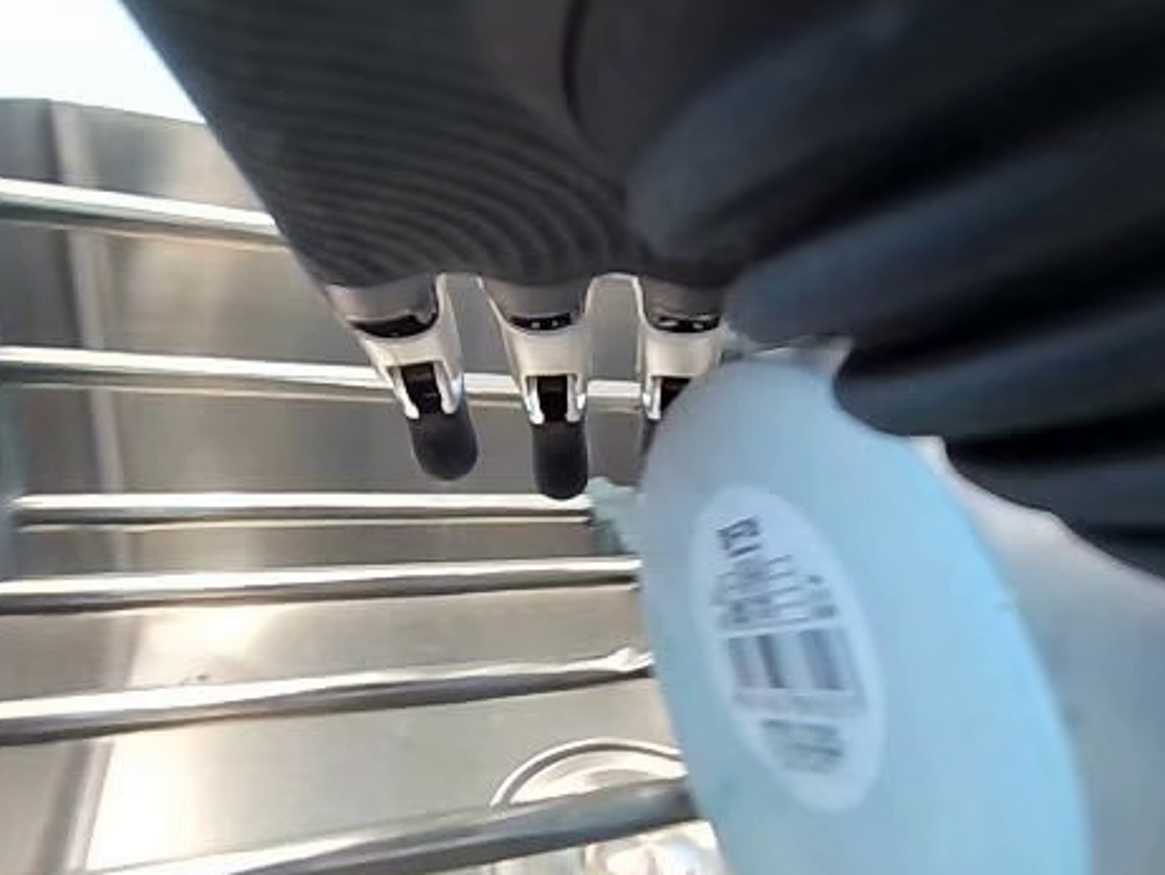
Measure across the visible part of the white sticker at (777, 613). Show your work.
Actual span ≈ 3.9 cm
Opposite edges: (736, 488), (842, 806)
Apparent span = √((842 - 736)² + (806 - 488)²) = 335 px
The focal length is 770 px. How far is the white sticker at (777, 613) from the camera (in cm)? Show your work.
Depth = focal length × actual span / apparent span = 770 × 3.9 / 335 = 9.0 cm
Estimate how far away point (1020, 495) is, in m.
0.068
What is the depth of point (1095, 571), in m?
0.066
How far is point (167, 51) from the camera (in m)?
0.069
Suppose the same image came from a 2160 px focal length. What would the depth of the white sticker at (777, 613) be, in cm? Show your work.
Depth = focal length × actual span / apparent span = 2160 × 3.9 / 335 = 25.1 cm
